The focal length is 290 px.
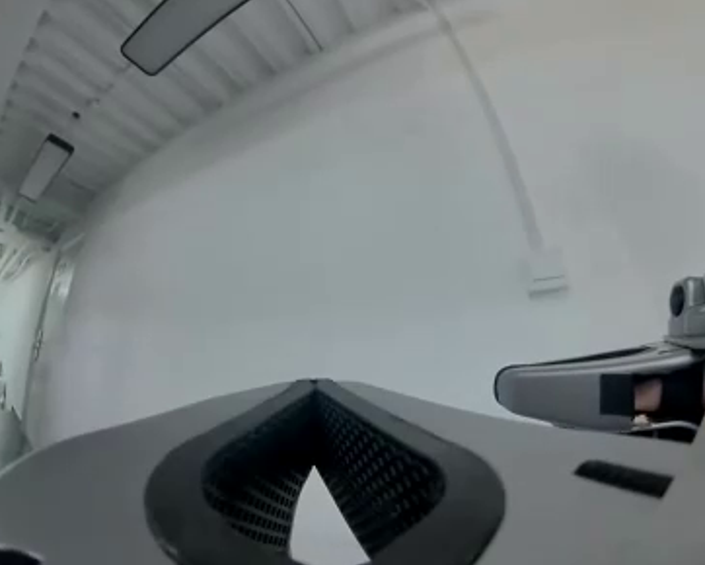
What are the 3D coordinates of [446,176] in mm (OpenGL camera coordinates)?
(259, 278, -747)

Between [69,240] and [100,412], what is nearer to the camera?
[100,412]

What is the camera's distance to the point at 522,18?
72.6 centimetres

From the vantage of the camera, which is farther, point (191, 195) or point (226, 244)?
point (191, 195)

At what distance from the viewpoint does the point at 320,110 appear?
1024mm

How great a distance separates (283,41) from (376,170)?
91.5cm

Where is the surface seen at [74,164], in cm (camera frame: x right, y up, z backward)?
(-234.0, 92.3, -170.9)

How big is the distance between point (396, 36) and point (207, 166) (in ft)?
3.547

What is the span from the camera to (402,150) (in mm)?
824

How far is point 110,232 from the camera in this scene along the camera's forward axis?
1693mm

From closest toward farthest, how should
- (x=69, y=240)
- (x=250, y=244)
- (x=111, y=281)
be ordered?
(x=250, y=244), (x=111, y=281), (x=69, y=240)

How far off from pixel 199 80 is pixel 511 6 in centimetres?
153.3

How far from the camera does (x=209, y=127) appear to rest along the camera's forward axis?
4.607 ft

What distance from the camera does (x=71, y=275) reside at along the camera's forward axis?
194.1 centimetres

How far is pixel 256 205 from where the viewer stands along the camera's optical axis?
1047mm

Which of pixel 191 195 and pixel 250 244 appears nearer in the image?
pixel 250 244

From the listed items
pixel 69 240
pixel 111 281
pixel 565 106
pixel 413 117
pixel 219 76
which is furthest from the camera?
pixel 69 240

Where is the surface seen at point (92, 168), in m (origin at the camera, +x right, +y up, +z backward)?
(-2.185, 0.896, -1.787)

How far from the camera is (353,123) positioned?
0.933 m

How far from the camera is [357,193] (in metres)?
0.860

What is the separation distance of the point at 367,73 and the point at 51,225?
3.941 m

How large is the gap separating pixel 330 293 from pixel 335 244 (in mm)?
144

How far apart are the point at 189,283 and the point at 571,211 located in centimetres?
129.9
